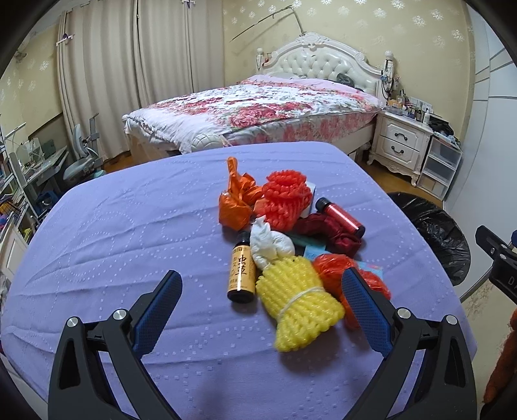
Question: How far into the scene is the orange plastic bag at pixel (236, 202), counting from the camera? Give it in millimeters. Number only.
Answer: 215

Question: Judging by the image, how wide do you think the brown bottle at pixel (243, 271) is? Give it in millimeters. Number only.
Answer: 22

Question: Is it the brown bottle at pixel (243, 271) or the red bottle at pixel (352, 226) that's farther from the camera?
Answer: red bottle

